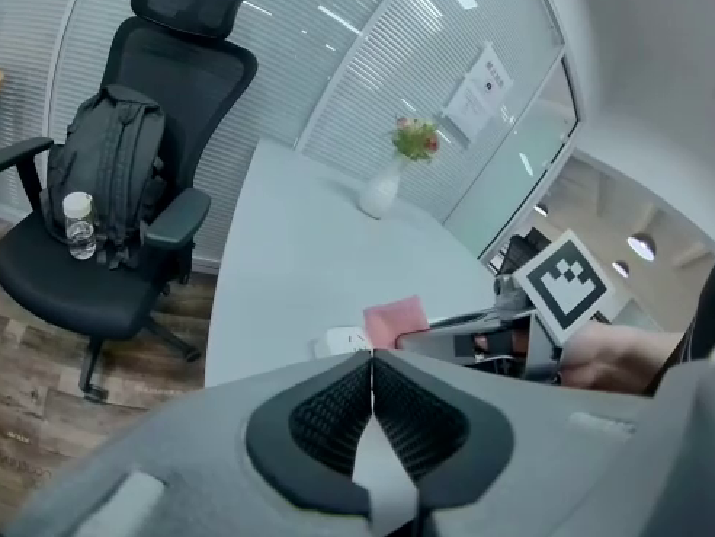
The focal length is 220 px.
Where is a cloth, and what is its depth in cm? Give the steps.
Pixel: (403, 316)
Endpoints: (366, 332), (425, 316)
Apparent size = √((425 − 366)² + (332 − 316)²) = 61 px
Actual size ≈ 6.4 cm
Distance = focal length × actual size / apparent size = 220 × 6.4 / 61 = 23.1 cm
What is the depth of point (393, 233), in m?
0.645
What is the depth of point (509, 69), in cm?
99.3
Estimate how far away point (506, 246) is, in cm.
203.2
